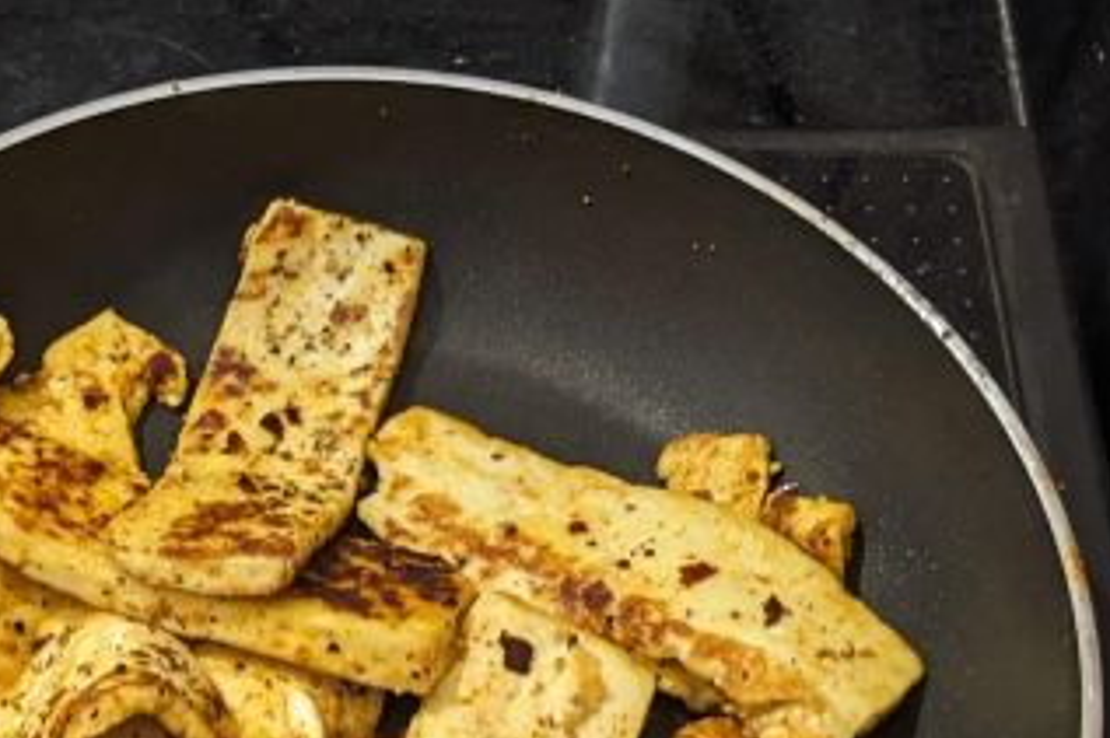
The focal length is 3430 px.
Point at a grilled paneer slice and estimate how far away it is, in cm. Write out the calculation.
Location: (646, 578)
Edges: (372, 445), (898, 697)
Size in pixels = √((898 - 372)² + (697 - 445)²) = 583 px
Real size ≈ 9.1 cm
Distance from the camera = focal length × real size / size in pixels = 3430 × 9.1 / 583 = 53.5 cm
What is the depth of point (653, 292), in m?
0.584
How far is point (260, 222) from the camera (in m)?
0.581
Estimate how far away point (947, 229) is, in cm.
58.4
